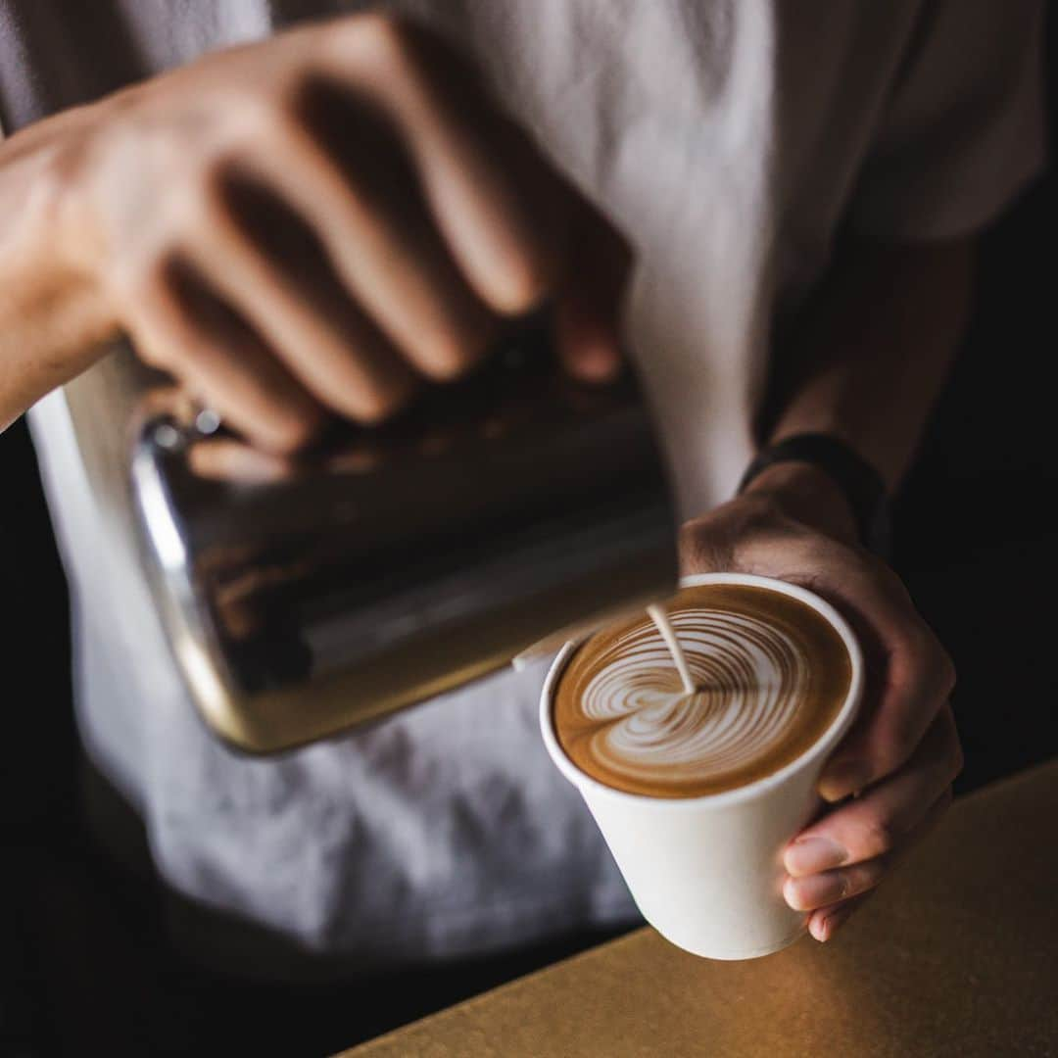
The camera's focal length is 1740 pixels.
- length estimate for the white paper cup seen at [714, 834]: 10.2 cm
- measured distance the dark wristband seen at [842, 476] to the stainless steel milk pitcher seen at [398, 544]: 28.1 cm
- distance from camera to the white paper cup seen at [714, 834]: 45.7 cm
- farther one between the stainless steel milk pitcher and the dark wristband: the dark wristband
